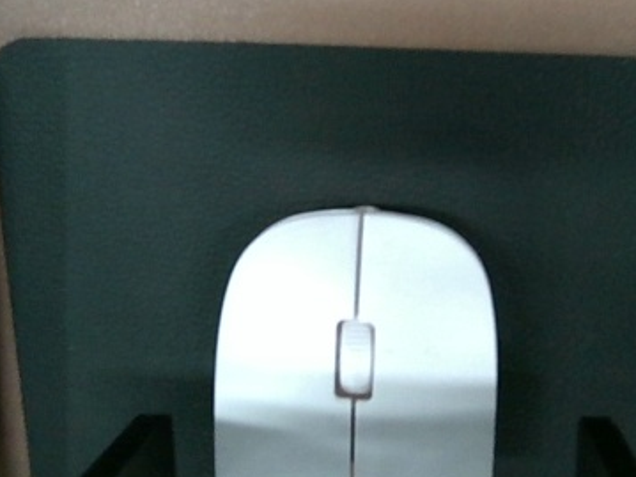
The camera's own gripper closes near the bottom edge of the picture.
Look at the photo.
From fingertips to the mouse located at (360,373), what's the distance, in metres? 0.035 metres
